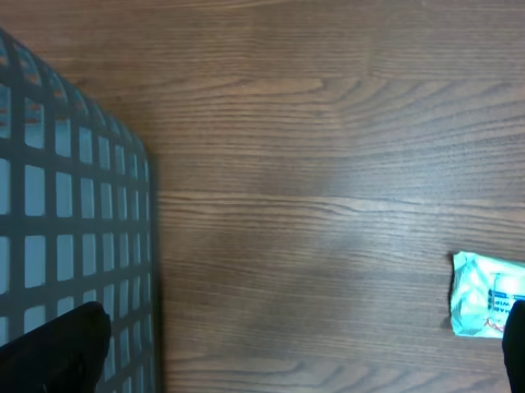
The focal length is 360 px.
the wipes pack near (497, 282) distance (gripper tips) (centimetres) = 28.3
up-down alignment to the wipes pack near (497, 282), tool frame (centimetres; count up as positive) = -13.2
